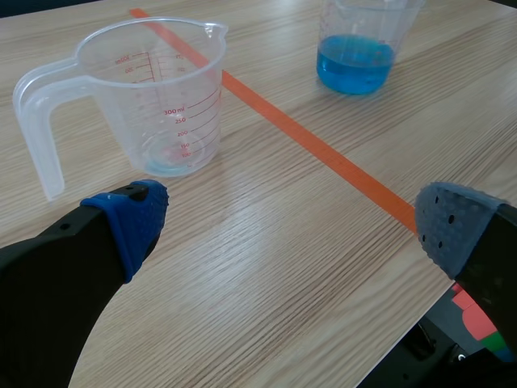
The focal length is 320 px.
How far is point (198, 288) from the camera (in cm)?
18.6
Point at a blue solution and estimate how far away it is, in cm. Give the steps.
Location: (354, 65)
Endpoints: (317, 55), (388, 73)
Size in pixels = √((388 - 317)² + (73 - 55)²) = 73 px
True size ≈ 7.3 cm
Distance = focal length · true size / size in pixels = 320 · 7.3 / 73 = 32.0 cm
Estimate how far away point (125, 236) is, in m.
0.091
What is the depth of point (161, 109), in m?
0.185
